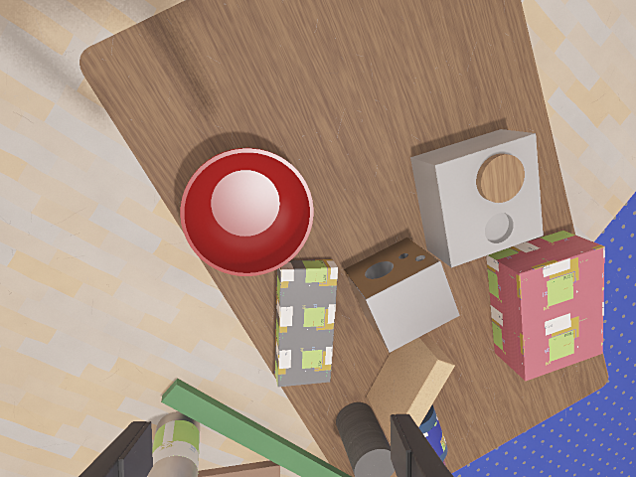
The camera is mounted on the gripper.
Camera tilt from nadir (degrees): 22 degrees
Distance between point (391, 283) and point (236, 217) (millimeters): 170 mm
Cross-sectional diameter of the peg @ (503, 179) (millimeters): 48 mm
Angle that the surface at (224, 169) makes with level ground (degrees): 42 degrees
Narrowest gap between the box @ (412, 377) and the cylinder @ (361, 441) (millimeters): 11 mm
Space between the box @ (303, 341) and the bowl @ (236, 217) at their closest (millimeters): 15 mm
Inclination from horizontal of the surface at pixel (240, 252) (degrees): 52 degrees
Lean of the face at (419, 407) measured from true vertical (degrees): 90 degrees
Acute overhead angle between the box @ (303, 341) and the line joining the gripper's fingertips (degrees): 87 degrees
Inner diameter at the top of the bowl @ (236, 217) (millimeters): 114 mm
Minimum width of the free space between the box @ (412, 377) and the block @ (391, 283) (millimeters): 36 mm
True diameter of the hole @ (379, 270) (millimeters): 32 mm
